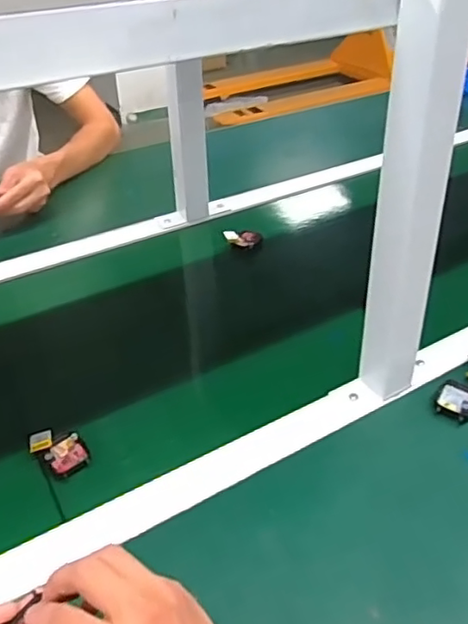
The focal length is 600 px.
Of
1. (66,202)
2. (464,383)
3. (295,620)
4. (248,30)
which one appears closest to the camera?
(248,30)

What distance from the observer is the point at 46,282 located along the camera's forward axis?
81.6 cm

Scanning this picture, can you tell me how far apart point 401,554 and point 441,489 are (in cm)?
7.3

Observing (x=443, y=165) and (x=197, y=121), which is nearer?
(x=443, y=165)

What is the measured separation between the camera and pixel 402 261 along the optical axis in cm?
51.6

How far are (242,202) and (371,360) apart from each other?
1.302 feet

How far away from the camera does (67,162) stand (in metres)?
0.999

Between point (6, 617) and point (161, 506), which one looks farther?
point (161, 506)

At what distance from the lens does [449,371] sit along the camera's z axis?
0.637m

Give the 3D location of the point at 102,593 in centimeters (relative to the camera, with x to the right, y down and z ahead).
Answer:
(-7.6, 16.1, 37.3)

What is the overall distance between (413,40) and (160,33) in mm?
191

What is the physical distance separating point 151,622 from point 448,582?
0.242 m

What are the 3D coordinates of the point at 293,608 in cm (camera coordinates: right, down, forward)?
(4.3, 20.9, 45.8)

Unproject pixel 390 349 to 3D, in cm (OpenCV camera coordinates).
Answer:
(15.0, 3.4, 58.5)

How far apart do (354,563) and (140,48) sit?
0.402 metres

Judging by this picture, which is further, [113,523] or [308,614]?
[113,523]

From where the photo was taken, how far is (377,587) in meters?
0.474

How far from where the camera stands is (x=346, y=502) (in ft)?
1.712

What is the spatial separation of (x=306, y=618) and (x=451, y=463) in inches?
7.61

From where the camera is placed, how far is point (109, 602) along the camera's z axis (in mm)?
370

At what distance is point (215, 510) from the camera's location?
0.522 meters

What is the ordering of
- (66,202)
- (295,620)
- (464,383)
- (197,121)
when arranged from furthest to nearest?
(66,202), (197,121), (464,383), (295,620)

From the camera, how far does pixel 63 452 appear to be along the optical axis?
570 millimetres
